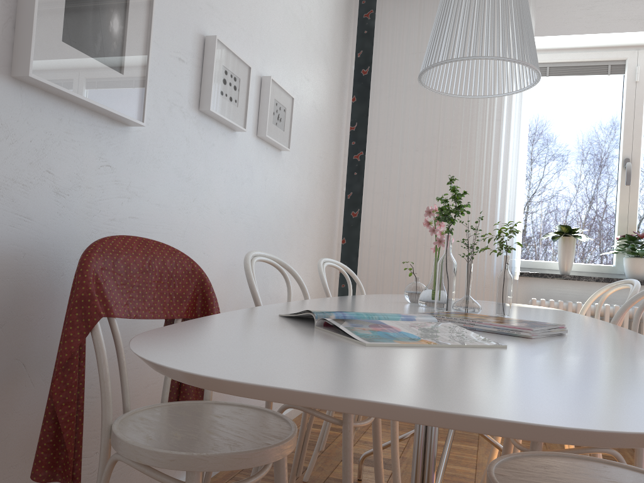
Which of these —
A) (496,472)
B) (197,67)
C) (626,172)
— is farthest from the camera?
(626,172)

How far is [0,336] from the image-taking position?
4.12 ft

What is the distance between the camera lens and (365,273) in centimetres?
378

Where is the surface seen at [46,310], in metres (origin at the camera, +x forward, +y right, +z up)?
(1.38, -0.68, -0.15)

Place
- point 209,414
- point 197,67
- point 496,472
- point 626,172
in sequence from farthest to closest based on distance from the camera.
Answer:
point 626,172 > point 197,67 > point 209,414 > point 496,472

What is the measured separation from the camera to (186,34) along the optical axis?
6.24ft

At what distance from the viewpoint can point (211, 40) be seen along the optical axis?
6.58ft

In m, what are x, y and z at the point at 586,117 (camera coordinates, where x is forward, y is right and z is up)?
(3.70, 1.76, 0.89)

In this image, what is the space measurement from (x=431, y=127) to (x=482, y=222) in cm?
72

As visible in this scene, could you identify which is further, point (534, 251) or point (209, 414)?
point (534, 251)

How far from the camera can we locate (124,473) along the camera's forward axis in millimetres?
1726

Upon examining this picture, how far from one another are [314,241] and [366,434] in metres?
1.16

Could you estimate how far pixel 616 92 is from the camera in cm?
366

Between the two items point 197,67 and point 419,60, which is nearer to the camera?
point 197,67

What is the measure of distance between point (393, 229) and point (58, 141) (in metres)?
2.61

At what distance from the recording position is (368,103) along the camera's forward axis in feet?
12.8

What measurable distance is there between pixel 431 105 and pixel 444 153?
1.10 feet

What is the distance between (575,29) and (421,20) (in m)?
0.97

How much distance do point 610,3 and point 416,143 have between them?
1.44 meters

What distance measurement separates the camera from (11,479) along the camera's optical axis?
51.5 inches

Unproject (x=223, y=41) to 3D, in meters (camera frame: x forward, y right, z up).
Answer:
(2.06, -0.36, 0.77)

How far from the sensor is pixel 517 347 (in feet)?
3.11

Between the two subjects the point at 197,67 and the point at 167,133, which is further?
the point at 197,67
